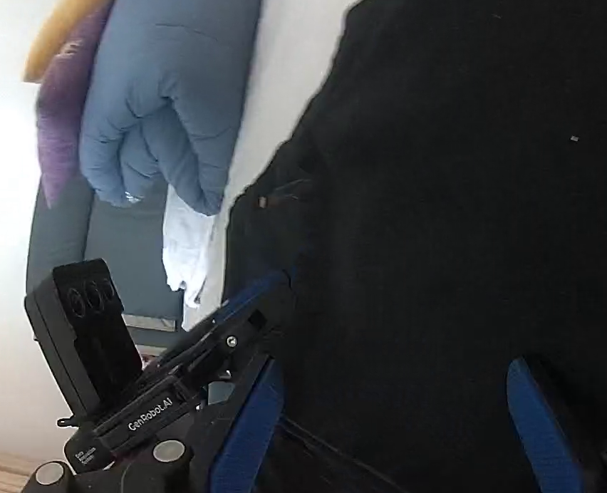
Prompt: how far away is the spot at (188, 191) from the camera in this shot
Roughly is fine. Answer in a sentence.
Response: The distance between the lens and the spot at (188, 191) is 39 in.

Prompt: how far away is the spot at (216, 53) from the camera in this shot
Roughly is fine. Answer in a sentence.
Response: The distance between the lens and the spot at (216, 53) is 32 in.

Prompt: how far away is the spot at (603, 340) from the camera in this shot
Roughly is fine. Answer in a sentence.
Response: The distance between the lens and the spot at (603, 340) is 4 in.

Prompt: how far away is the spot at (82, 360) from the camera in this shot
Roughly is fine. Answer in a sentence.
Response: The distance between the lens and the spot at (82, 360) is 8 in.

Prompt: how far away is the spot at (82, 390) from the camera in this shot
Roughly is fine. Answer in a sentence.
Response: The distance between the lens and the spot at (82, 390) is 8 in.

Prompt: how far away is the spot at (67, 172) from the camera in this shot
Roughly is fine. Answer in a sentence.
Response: The distance between the lens and the spot at (67, 172) is 39 in.

